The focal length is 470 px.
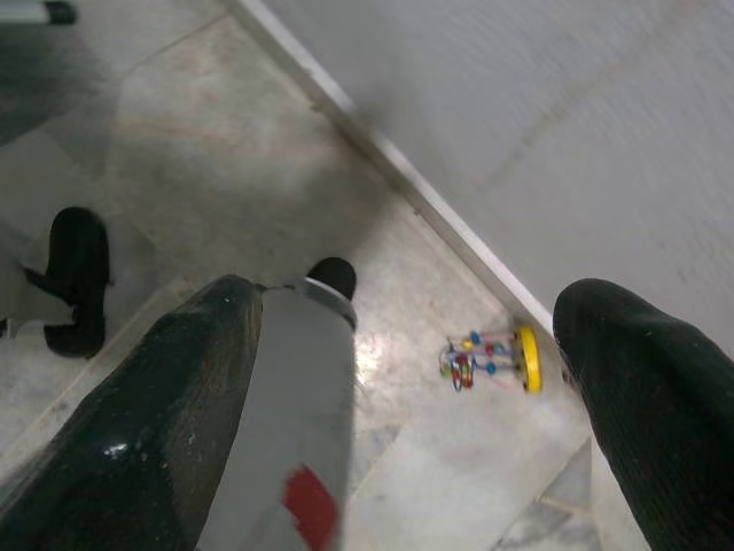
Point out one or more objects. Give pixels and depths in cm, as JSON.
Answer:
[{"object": "small colourful toy", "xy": [486, 356], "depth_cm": 64.4}]

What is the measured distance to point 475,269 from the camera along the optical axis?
2.086 feet

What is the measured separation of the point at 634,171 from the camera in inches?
10.40

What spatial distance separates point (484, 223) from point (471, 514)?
417mm

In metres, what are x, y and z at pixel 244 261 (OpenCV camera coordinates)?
(-0.170, -0.012, 0.640)

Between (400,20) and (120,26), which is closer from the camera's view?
(400,20)

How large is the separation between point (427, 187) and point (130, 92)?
428 millimetres

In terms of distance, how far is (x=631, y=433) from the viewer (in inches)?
2.94

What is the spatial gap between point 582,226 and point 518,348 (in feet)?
0.986

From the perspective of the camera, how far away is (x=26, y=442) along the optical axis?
619 millimetres

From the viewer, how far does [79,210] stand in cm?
62.7

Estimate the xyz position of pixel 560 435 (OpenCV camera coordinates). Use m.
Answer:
(0.272, 0.235, 0.654)

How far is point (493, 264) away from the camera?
584 mm

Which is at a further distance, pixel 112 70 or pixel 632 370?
pixel 112 70

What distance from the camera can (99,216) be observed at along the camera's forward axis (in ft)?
2.072

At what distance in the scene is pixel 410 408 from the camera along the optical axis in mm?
648

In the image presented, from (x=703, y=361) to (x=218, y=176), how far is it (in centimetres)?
64.3

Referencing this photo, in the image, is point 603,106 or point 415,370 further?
point 415,370
